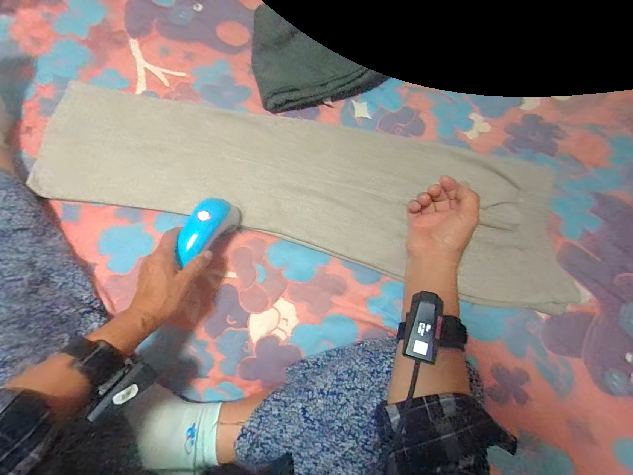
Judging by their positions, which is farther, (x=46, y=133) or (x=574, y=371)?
(x=46, y=133)

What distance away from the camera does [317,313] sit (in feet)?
1.550

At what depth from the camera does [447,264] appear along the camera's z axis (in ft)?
1.143

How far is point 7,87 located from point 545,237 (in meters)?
1.030

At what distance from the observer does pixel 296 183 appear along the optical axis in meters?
0.517

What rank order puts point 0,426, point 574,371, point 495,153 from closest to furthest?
point 0,426, point 574,371, point 495,153

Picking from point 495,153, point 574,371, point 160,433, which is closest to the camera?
point 160,433

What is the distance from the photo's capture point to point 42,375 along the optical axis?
0.920 feet

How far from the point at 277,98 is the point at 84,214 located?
41.3 centimetres

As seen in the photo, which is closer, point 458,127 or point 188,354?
point 188,354

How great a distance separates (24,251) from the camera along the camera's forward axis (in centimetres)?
43.0

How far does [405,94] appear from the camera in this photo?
22.16 inches

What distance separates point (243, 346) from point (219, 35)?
634 mm

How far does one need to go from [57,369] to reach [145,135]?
418 mm

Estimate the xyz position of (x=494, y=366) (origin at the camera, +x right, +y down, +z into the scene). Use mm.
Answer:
(275, 198, 439)

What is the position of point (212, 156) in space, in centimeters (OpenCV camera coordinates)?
(-19.6, -15.3, 53.3)

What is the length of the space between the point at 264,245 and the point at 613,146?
68.9cm

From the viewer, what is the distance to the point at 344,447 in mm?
336

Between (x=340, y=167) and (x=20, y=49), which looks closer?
(x=340, y=167)

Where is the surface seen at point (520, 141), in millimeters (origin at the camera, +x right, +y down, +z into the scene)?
(387, -183, 541)

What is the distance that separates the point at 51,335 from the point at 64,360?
13.3cm

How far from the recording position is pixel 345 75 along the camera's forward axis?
0.536 metres

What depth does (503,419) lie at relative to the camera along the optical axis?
41.7 cm
